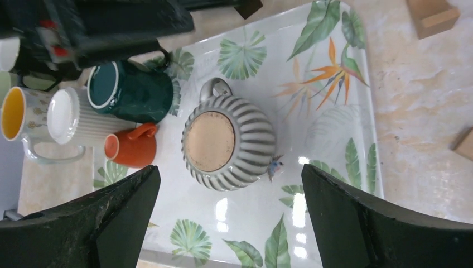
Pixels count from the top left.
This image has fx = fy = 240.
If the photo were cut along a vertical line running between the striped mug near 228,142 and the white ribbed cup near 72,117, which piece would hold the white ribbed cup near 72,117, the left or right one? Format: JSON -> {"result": "left"}
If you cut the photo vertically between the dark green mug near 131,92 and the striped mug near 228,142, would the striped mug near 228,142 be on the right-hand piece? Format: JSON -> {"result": "yes"}
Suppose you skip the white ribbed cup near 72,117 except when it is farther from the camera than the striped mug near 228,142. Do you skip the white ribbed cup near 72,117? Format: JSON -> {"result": "no"}
